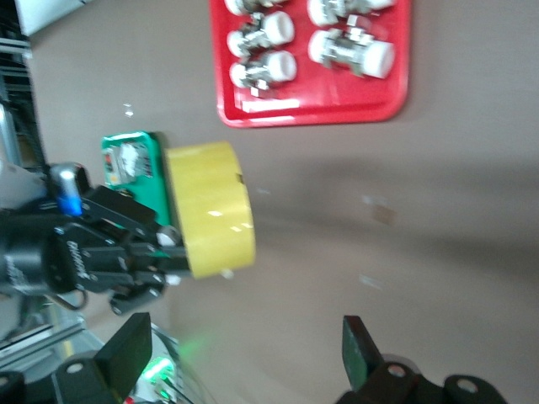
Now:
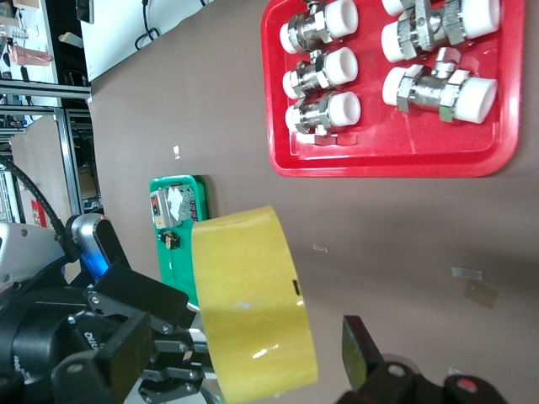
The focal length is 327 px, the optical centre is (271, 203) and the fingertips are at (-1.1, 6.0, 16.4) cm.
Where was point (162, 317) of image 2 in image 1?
[139, 222]
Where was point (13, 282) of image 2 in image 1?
[3, 208]
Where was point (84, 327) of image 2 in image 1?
[71, 236]
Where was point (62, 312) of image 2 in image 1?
[51, 224]
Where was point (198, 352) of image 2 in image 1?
[162, 256]
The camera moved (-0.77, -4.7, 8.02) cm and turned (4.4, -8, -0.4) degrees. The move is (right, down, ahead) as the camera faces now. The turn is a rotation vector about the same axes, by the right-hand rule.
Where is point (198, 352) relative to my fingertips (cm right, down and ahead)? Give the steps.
Same point in image 1: (162, 256)
Lens distortion: small
Without the rotation = (162, 256) rotated by (-4.4, 8, 0.4) degrees = (209, 279)
Shift in y = 279 - 352 = -73 px
Pixels from centre = 279 - 203 = 76 px
Depth = (focal length · move down - pixels from centre · move ahead) / shift = (327 · (-4.7) - 76 · 8.02) / (-73) = (-1536.9 - 609.52) / (-73) = -2146.42 / (-73) = 29.4 cm
Right of the camera ≈ -6.7 cm
Down from the camera ≈ 13.6 cm
From the fingertips = (right, down, depth) - fingertips = (-6.7, 13.6, 29.4) - (-1.1, 6.0, 16.4) = (-5.6, 7.6, 13.0) cm
Is that point where the fingertips would close? no
